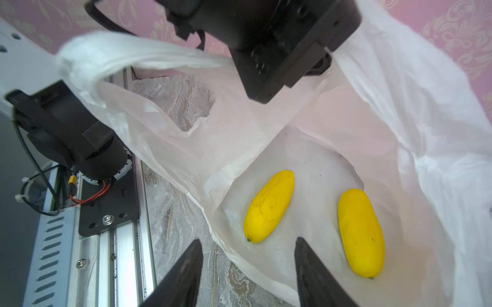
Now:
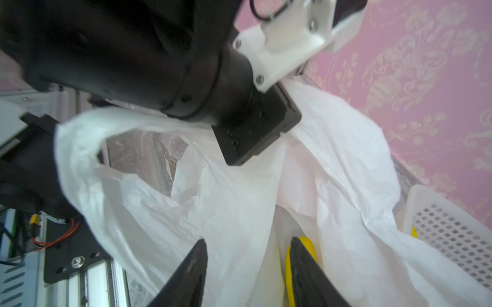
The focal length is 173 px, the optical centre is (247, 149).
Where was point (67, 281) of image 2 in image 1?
[98, 236]
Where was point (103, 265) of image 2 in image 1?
[130, 226]
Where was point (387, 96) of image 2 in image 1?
hidden
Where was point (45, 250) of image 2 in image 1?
[80, 206]
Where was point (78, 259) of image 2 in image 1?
[108, 217]
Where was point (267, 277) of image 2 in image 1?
[292, 255]
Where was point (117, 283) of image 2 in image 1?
[142, 244]
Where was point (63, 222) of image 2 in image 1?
[96, 183]
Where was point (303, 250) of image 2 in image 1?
on the gripper
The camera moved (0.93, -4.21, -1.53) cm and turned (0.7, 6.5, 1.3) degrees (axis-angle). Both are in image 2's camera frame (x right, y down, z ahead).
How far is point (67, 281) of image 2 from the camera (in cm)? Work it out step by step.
Same point in image 1: (98, 236)
Lens distortion: small, but non-square pixels can throw off triangulation
Estimated depth ≈ 22.6 cm
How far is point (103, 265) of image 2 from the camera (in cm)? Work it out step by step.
Same point in image 1: (130, 226)
Lens distortion: small, but non-square pixels can throw off triangulation
Estimated depth ≈ 24.5 cm
